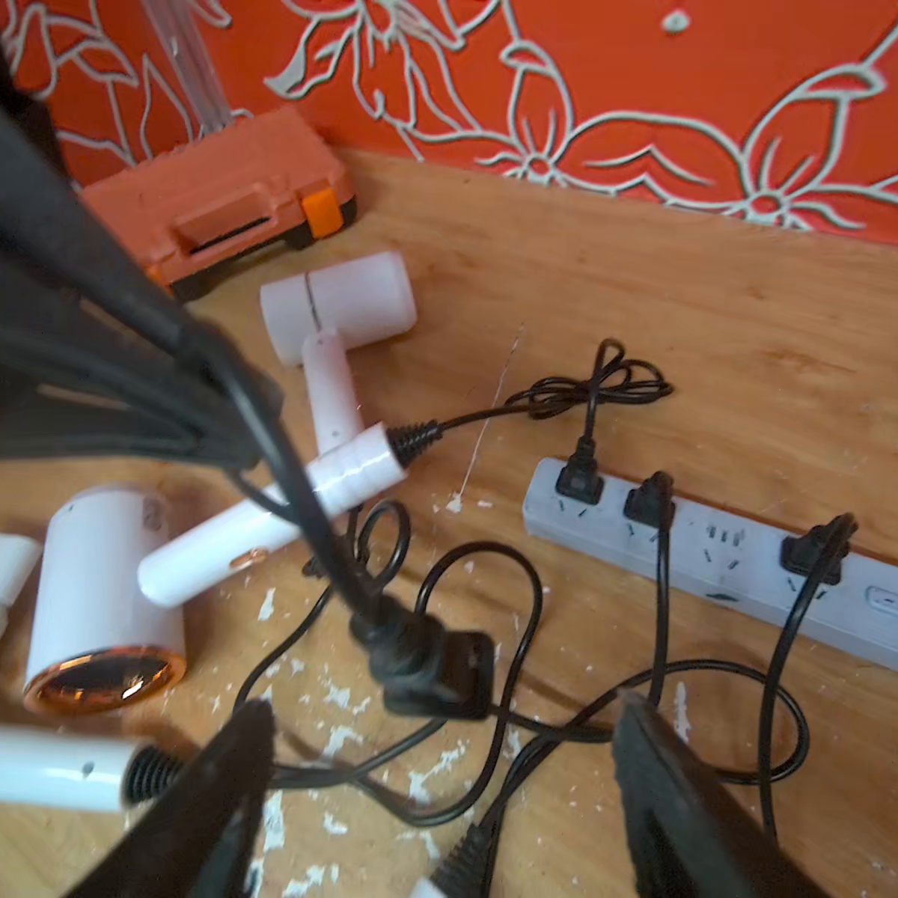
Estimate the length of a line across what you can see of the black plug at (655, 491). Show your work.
True span ≈ 3.1 cm
Endpoints: (644, 523), (662, 472)
Span in the image = √((662 − 644)² + (523 − 472)²) = 54 px
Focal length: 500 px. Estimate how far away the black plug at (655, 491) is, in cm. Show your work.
Depth = focal length × true span ÷ span in the image = 500 × 3.1 ÷ 54 = 28.7 cm
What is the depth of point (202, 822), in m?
0.07
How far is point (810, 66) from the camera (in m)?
0.42
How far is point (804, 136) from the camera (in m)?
0.45
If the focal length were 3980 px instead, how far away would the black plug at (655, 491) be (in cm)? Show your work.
Depth = focal length × true span ÷ span in the image = 3980 × 3.1 ÷ 54 = 228.5 cm
